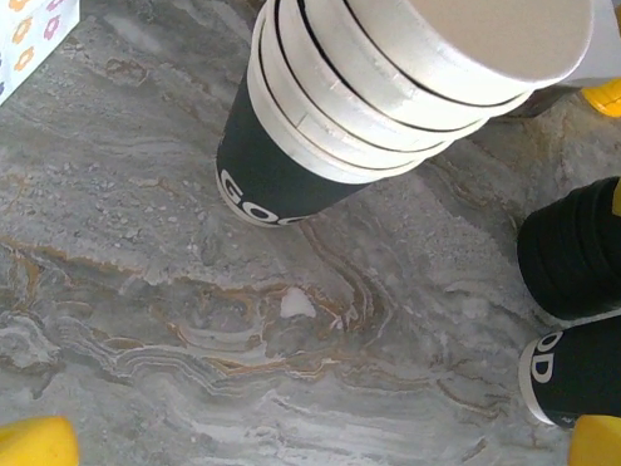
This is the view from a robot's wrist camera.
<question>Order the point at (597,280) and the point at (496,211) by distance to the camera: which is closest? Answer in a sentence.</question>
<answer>Of the two, the point at (597,280) and the point at (496,211), the one nearest the camera is the point at (597,280).</answer>
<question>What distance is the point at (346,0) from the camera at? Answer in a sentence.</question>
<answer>The camera is separated from the point at (346,0) by 13.7 cm.</answer>
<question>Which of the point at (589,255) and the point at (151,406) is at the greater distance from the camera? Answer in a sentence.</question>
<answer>Checking the point at (589,255) against the point at (151,406), the farther from the camera turns out to be the point at (589,255).</answer>
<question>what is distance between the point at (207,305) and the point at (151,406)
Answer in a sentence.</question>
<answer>The point at (151,406) lies at a distance from the point at (207,305) of about 5.6 cm.</answer>
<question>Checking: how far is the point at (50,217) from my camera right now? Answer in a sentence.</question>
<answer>The depth of the point at (50,217) is 23.9 cm.</answer>
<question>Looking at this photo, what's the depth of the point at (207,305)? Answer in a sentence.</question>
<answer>The point at (207,305) lies at roughly 25.8 cm from the camera.</answer>
